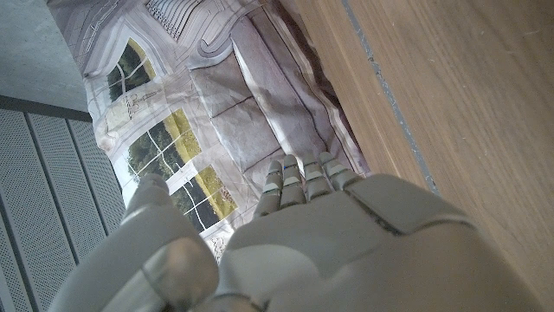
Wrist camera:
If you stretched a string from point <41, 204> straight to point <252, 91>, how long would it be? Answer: Approximately 1.290 m
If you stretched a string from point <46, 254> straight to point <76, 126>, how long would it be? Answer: Approximately 0.767 m
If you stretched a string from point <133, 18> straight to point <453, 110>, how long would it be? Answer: Approximately 0.880 m
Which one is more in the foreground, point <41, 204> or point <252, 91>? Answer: Point <252, 91>
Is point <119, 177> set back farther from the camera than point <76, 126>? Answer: No
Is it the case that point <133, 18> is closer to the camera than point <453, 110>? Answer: No
